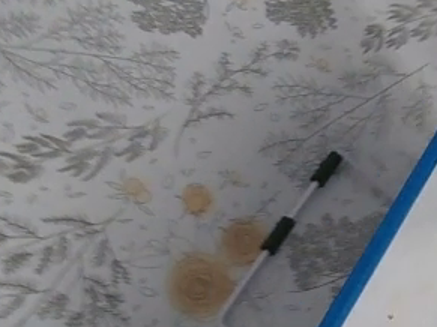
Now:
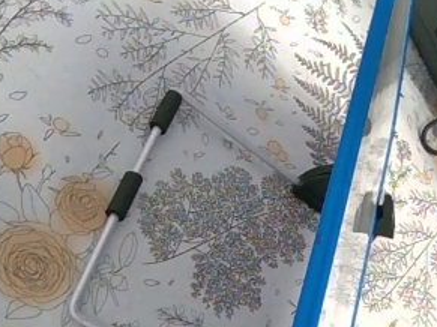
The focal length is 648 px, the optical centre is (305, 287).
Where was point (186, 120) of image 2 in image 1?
[341, 172]
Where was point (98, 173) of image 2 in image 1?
[258, 216]
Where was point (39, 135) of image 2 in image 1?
[216, 186]
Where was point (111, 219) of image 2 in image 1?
[264, 254]
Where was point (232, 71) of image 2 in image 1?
[388, 127]
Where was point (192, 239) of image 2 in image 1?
[333, 273]
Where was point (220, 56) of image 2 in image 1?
[378, 114]
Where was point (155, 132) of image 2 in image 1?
[314, 185]
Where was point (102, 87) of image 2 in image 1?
[271, 145]
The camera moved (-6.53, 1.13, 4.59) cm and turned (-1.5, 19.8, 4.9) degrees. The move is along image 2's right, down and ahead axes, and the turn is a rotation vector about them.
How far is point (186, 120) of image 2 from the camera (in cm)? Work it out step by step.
Match in image 1: (341, 172)
Lens distortion: small
With the camera's turn undone = (341, 172) rotated by (1.5, -19.8, -4.9) degrees = (100, 156)
Disparity in x = 100 − 186 = -86 px
Pixels from centre = 100 − 305 = -205 px
Depth = (focal length × move right − pixels from centre × move ahead) ÷ disparity = (648 × (-6.53) − (-205) × 4.59) ÷ (-86) = (-4231.44 − (-940.95)) ÷ (-86) = -3290.49 ÷ (-86) = 38.3 cm
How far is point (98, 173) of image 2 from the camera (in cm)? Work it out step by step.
Match in image 1: (258, 216)
Lens distortion: small
With the camera's turn undone = (258, 216) rotated by (1.5, -19.8, -4.9) degrees = (9, 206)
Disparity in x = 9 − 98 = -89 px
Pixels from centre = 9 − 305 = -296 px
Depth = (focal length × move right − pixels from centre × move ahead) ÷ disparity = (648 × (-6.53) − (-296) × 4.59) ÷ (-89) = (-4231.44 − (-1358.64)) ÷ (-89) = -2872.8 ÷ (-89) = 32.3 cm
